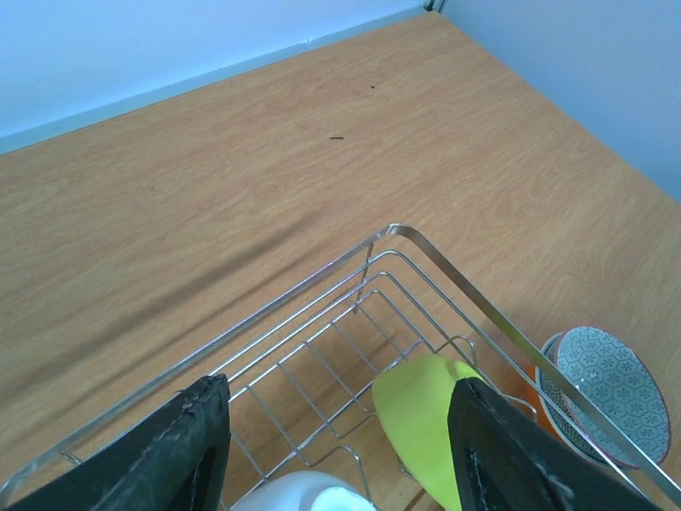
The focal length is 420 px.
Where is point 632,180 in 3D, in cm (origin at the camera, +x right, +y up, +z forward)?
(44.4, 10.8, 62.0)

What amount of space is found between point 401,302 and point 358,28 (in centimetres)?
49.1

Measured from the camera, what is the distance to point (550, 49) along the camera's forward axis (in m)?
0.671

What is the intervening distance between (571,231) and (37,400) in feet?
1.943

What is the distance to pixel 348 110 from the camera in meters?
0.561

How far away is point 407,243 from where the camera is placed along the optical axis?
0.468 meters

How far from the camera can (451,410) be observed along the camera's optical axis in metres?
0.096

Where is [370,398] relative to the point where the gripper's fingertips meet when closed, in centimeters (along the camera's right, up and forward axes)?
(2.9, -9.7, 27.6)

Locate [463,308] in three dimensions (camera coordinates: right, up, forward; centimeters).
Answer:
(13.4, -5.9, 44.1)

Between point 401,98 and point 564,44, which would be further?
point 564,44

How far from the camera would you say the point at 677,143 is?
0.609 metres

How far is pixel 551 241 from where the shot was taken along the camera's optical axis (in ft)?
1.704

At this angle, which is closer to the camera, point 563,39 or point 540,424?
point 540,424

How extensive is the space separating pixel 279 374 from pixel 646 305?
447 mm

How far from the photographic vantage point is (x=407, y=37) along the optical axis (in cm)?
68.5

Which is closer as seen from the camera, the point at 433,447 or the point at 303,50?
the point at 433,447

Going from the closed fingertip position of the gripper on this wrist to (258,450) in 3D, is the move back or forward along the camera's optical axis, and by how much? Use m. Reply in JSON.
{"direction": "forward", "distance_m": 0.235}

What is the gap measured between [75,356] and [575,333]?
0.429 metres

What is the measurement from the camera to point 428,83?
2.071 ft

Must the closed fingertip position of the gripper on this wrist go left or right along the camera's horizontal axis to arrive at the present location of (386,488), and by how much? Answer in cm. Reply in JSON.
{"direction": "right", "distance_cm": 4.0}

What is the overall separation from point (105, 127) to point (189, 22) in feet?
0.519

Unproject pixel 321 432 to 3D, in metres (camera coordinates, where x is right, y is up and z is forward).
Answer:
(-0.013, -0.151, 0.348)

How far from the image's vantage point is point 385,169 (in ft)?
1.703

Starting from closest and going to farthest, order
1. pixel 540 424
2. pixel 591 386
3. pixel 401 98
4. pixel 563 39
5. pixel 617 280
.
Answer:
1. pixel 540 424
2. pixel 591 386
3. pixel 617 280
4. pixel 401 98
5. pixel 563 39

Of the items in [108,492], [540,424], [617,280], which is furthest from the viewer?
[617,280]

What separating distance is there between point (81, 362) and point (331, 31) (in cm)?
58.5

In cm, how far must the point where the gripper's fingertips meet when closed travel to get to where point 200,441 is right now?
3.2
